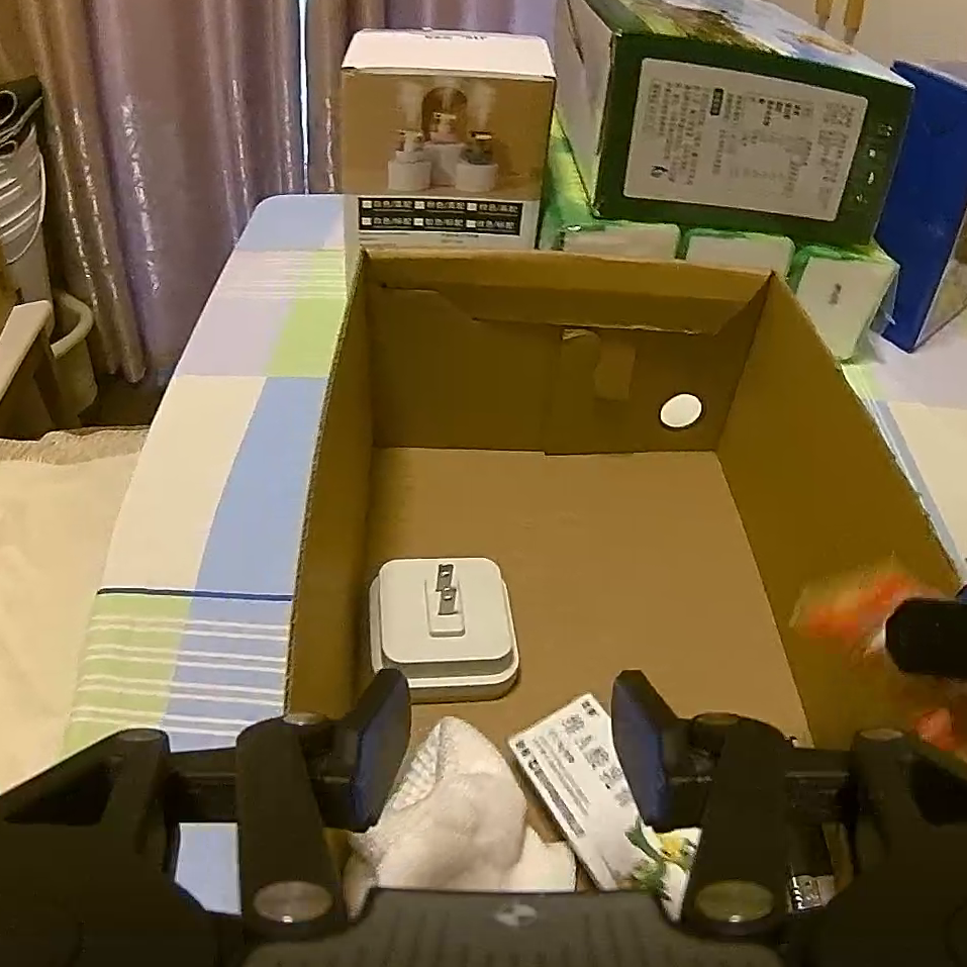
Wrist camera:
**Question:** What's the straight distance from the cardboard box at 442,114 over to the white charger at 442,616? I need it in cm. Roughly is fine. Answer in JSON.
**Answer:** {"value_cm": 31}

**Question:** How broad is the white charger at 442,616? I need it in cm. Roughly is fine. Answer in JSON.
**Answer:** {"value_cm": 6}

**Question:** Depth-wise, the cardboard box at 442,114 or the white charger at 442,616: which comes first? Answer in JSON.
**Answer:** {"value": "white charger"}

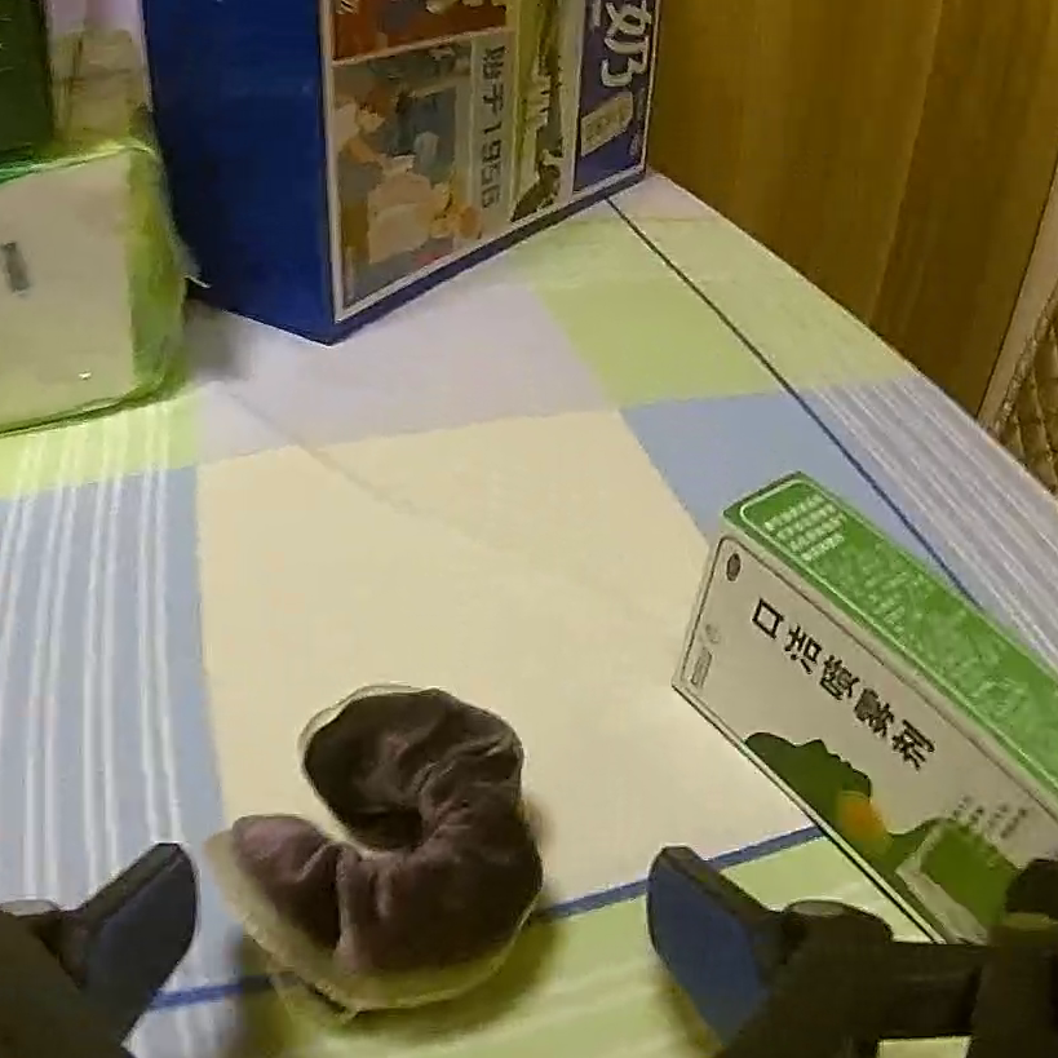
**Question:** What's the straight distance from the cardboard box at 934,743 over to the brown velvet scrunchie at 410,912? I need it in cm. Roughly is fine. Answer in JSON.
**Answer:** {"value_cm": 11}

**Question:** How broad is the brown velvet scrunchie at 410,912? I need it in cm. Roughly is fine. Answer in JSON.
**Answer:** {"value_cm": 6}

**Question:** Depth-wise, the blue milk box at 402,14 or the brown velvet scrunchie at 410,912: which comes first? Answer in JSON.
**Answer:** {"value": "brown velvet scrunchie"}

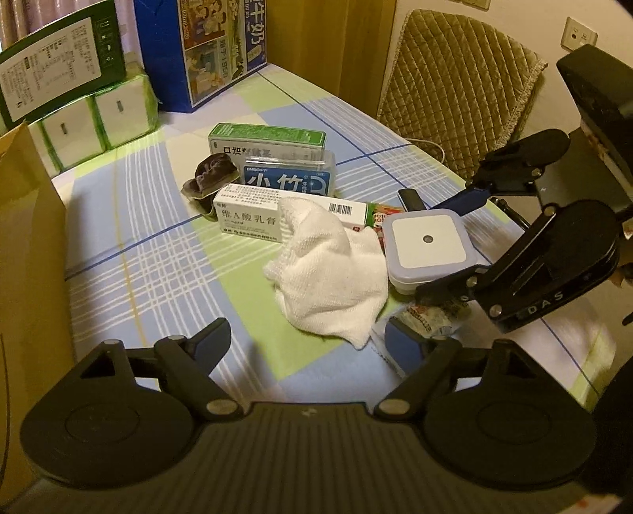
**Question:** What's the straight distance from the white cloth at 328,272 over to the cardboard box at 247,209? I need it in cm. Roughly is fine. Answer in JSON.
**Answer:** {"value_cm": 9}

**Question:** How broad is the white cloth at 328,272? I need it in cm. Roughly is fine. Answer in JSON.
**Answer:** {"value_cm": 8}

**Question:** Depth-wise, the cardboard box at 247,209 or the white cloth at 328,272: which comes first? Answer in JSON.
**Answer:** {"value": "white cloth"}

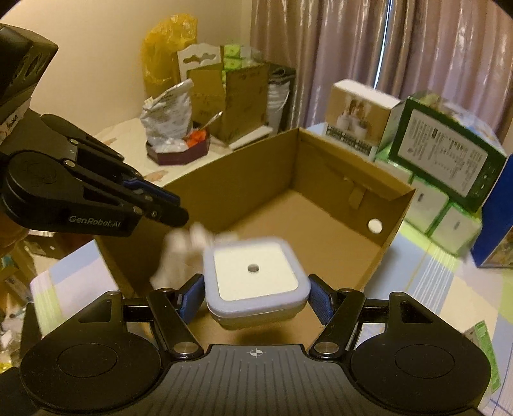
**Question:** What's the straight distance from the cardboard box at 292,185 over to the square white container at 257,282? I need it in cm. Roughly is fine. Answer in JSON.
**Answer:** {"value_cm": 34}

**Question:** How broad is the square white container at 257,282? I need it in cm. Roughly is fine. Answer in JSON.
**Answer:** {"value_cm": 6}

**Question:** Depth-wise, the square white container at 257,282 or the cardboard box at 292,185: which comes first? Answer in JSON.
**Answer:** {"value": "square white container"}

